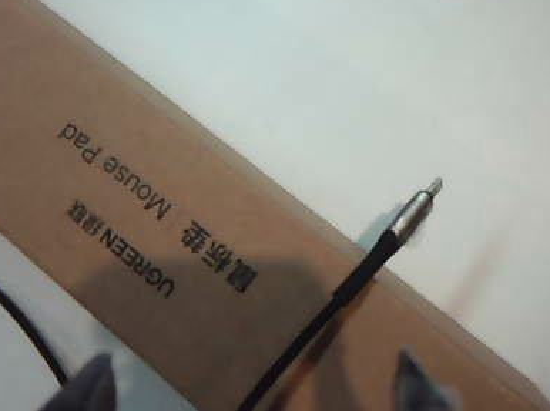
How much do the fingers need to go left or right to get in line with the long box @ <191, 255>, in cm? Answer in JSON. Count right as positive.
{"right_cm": -3.2}

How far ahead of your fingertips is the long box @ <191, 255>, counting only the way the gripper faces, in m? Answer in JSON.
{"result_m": 0.099}

